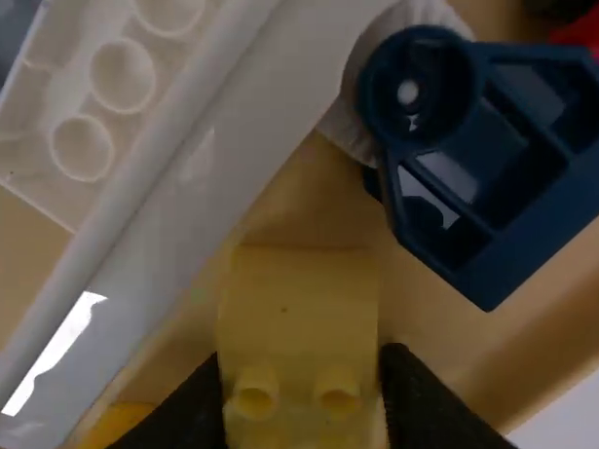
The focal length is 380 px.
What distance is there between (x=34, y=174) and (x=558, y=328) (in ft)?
0.395

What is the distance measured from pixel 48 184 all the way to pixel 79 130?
14 millimetres

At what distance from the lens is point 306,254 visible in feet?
0.279

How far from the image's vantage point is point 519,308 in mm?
86

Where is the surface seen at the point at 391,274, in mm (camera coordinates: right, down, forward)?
(21, 11, 87)

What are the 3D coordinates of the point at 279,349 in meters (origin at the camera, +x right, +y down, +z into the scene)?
(-0.004, 0.024, 0.073)

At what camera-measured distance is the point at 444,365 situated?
0.093 meters

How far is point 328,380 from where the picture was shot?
2.85 inches

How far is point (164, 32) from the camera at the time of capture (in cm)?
6.7

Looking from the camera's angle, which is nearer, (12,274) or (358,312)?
(358,312)

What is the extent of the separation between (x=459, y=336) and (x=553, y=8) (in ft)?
0.226

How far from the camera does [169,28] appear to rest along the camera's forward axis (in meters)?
0.067

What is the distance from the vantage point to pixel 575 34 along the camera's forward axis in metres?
0.058

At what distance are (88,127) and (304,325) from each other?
5.7cm

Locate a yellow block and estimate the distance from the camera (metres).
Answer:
(297, 309), 0.075 metres

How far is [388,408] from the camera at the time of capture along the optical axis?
0.087m

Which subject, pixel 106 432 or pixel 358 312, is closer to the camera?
pixel 358 312

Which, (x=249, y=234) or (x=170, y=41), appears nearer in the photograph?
(x=170, y=41)
